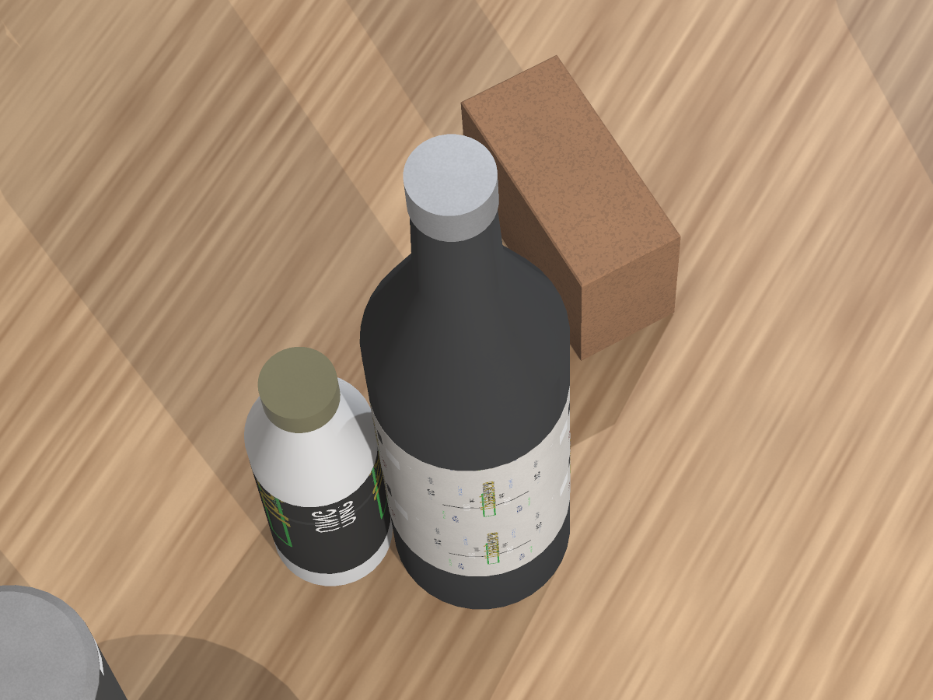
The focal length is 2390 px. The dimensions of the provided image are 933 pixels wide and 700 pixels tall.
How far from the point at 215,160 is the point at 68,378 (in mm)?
127

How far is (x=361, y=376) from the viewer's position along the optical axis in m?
1.063

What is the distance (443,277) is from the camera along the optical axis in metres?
0.790

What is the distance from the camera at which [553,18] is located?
1.142 m

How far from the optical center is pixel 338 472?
92.4cm

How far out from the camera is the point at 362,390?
41.72 inches

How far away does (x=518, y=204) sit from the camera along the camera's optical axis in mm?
1031

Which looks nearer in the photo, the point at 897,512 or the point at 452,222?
the point at 452,222

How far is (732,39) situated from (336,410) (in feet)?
1.096

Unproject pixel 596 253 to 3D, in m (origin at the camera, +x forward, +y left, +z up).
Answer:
(1.003, -0.055, 0.040)

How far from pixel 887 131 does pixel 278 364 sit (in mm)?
353

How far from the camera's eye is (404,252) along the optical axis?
108.9 centimetres

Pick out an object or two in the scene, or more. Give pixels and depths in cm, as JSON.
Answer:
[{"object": "bottle", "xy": [318, 469], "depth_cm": 91.9}]

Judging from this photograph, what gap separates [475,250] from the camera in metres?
0.778

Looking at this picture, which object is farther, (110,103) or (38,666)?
(110,103)

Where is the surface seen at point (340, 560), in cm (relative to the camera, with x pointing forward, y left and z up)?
(99.4, 5.2, -8.7)

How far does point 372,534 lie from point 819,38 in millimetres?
335

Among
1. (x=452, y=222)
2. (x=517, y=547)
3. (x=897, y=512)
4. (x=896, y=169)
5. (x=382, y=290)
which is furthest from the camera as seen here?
(x=896, y=169)
